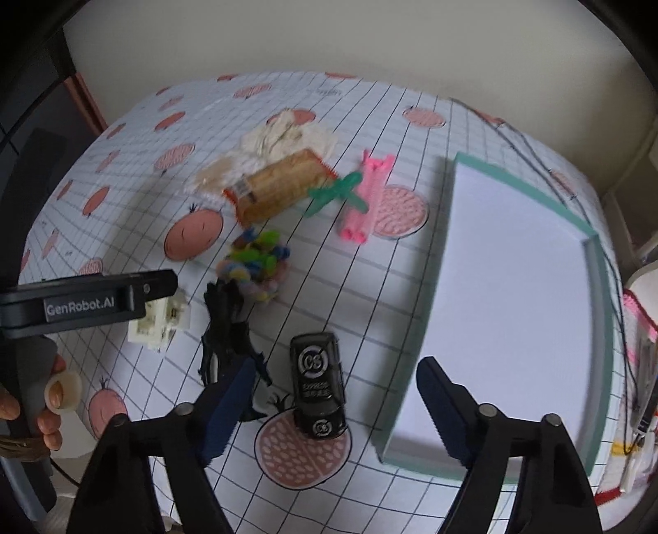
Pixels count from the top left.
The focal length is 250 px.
> How wide should I open the fingers to get around the black toy car?
1.2 inches
